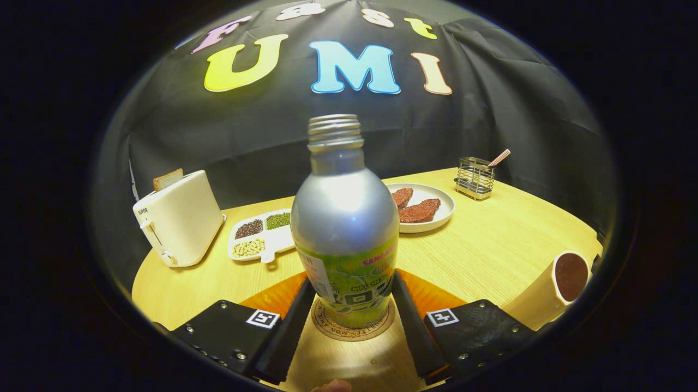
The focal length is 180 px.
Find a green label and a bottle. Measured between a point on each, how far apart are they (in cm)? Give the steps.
Green label: pixel (350, 276), depth ~ 8.6 cm
Bottle: pixel (345, 219), depth ~ 7.7 cm
Offset in the image plane ~ 3.6 cm
Depth offset = 8.6 - 7.7 = 0.9 cm
Total distance = sqrt(offset in the image plane**2 + depth offset**2) = sqrt(3.6**2 + 0.9**2) = 3.7 cm
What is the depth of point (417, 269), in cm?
20.6
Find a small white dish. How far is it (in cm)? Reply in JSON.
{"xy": [425, 192], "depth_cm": 41.8}
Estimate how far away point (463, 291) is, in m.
0.157
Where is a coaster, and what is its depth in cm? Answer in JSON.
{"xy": [342, 334], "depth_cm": 12.0}
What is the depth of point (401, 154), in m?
0.659
